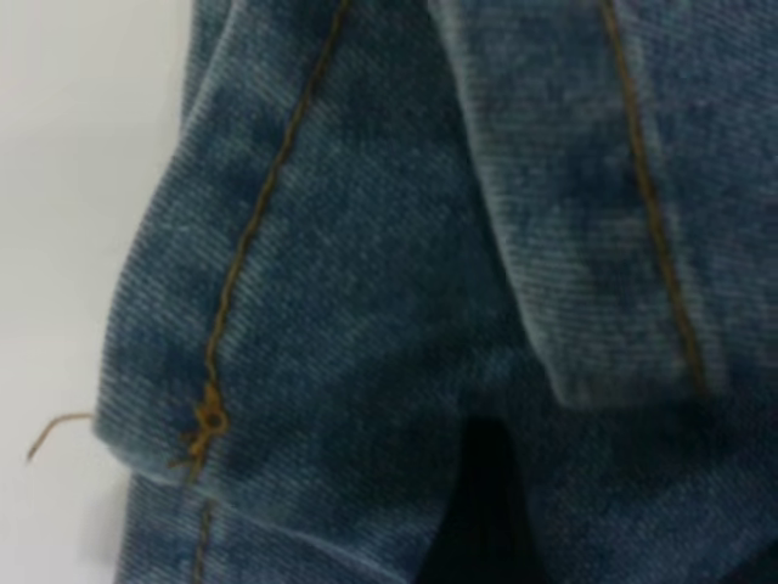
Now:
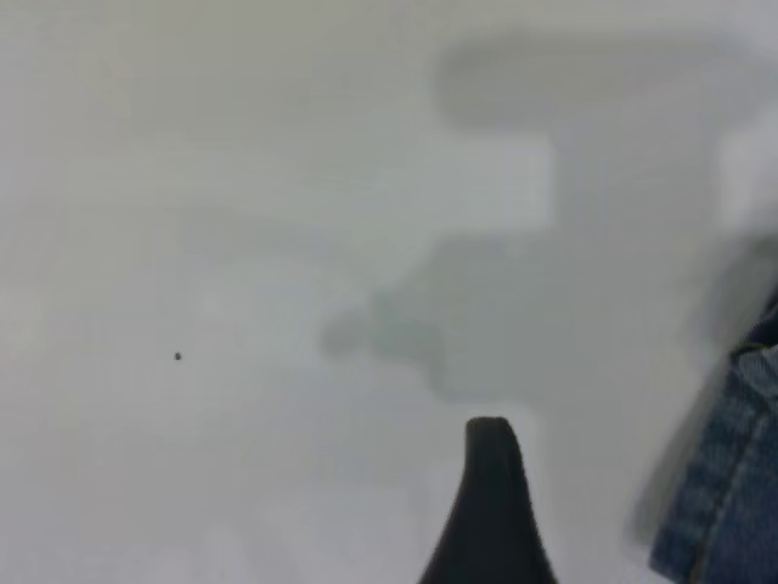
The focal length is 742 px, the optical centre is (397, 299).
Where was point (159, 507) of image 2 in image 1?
out of view
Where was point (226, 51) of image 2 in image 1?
out of view
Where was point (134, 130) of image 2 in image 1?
out of view
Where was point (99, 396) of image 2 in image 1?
out of view
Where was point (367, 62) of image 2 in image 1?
out of view
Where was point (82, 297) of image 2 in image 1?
out of view
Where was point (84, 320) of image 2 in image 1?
out of view
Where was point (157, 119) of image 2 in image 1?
out of view
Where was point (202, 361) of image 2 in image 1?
out of view
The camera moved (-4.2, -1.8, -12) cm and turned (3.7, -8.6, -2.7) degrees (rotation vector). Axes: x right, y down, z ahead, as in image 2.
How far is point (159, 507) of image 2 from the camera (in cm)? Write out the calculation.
In image 1: out of view, so can't triangulate
Depth by eye ≈ 25.9 cm
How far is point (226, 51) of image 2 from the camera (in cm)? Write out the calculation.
In image 1: out of view, so can't triangulate
Depth by eye ≈ 24.5 cm
